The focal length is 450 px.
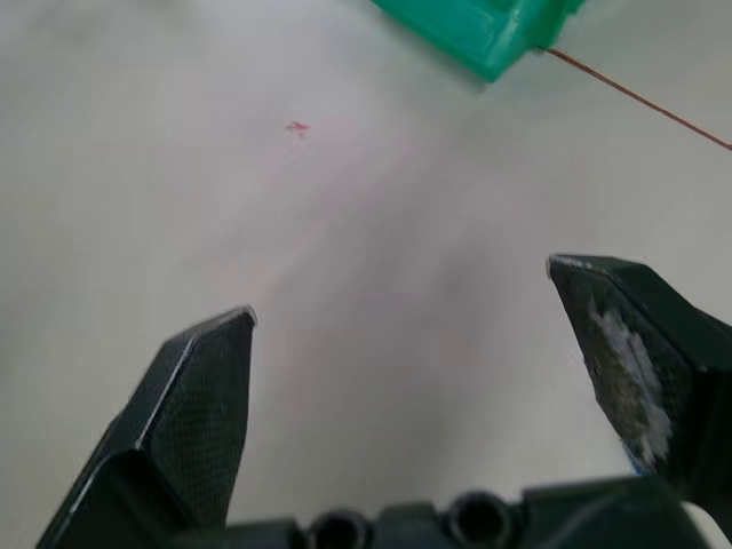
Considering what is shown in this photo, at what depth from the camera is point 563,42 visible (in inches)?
9.17

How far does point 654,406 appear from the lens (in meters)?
0.067

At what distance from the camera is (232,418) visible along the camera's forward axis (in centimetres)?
8.5

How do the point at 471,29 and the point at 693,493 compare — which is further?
the point at 471,29

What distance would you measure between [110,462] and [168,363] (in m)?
0.017

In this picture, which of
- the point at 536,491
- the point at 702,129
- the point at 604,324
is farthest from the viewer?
the point at 702,129

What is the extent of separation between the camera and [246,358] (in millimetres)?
97

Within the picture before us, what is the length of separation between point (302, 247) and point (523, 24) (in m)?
0.147

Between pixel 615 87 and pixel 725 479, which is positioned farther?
pixel 615 87

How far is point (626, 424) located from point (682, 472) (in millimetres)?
13

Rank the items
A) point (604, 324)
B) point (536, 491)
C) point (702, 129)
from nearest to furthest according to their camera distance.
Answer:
1. point (536, 491)
2. point (604, 324)
3. point (702, 129)

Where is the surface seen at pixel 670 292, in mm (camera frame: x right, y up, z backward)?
(48, -3, -68)

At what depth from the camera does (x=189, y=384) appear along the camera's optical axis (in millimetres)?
71

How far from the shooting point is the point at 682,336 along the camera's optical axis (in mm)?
61

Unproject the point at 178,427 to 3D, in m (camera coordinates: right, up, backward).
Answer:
(-0.027, -0.023, -0.067)

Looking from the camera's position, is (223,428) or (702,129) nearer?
(223,428)

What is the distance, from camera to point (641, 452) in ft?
0.233

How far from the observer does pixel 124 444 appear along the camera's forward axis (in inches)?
2.36

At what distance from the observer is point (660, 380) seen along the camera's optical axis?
0.064m

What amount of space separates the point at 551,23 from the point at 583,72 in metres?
0.030

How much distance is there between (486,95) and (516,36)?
0.033 metres

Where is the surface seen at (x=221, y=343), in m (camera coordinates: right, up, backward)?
(-0.026, -0.013, -0.085)
